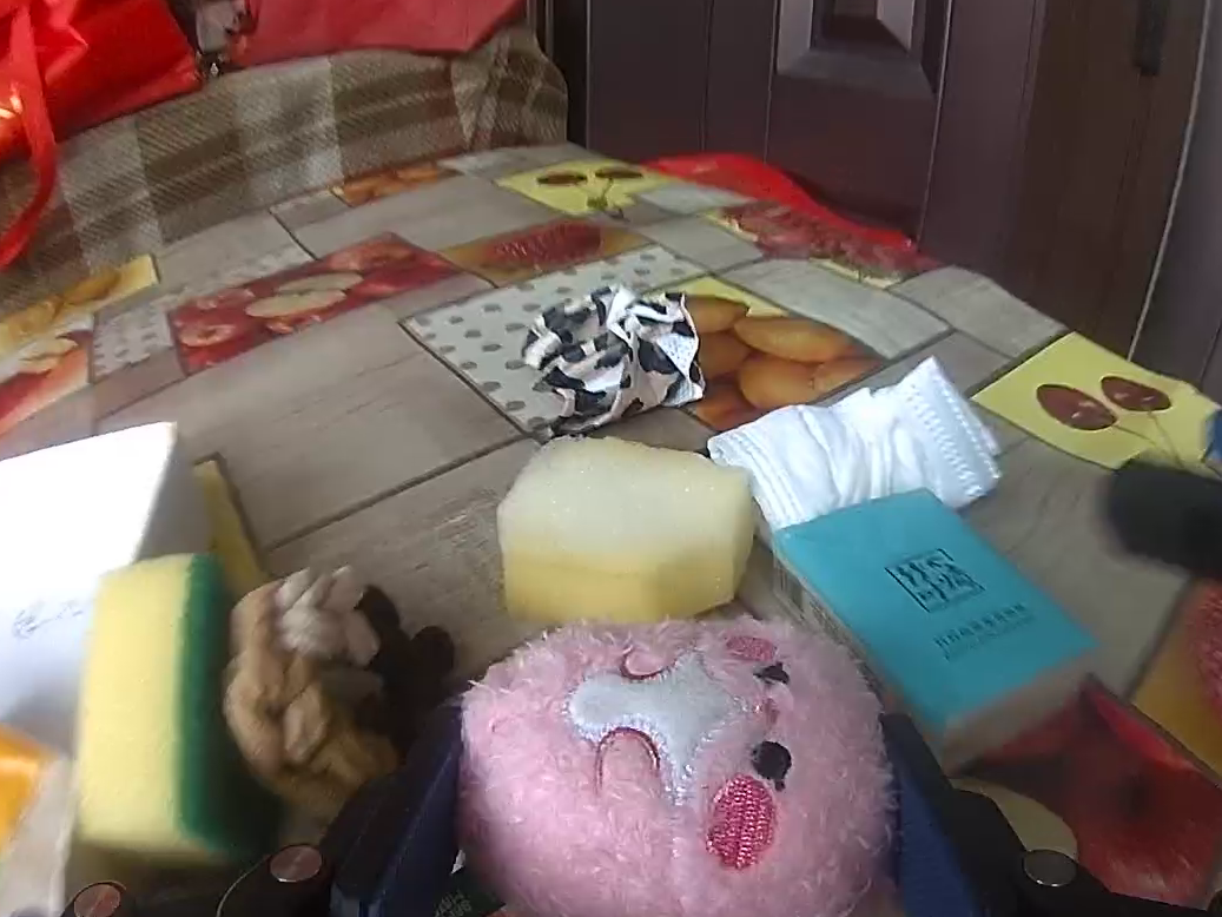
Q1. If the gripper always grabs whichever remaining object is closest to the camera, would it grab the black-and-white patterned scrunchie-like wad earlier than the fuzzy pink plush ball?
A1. no

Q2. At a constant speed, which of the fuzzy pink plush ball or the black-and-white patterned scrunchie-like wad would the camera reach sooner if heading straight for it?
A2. the fuzzy pink plush ball

